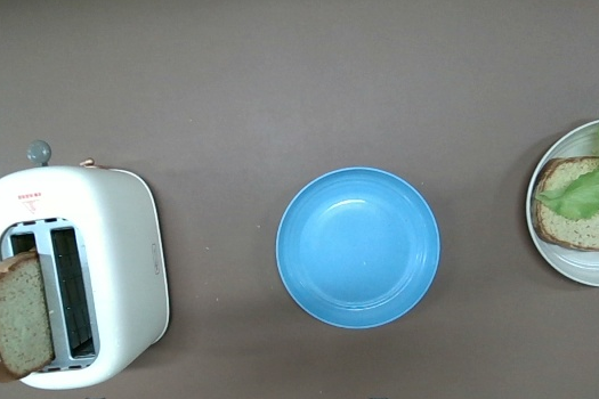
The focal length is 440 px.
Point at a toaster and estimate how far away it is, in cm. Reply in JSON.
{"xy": [87, 216], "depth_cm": 41.8}
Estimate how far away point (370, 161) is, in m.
0.55
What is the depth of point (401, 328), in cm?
56.5
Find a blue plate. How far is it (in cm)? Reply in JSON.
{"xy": [358, 244], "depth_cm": 55.2}
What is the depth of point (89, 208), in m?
0.42
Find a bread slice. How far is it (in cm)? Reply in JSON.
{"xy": [8, 324], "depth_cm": 37.5}
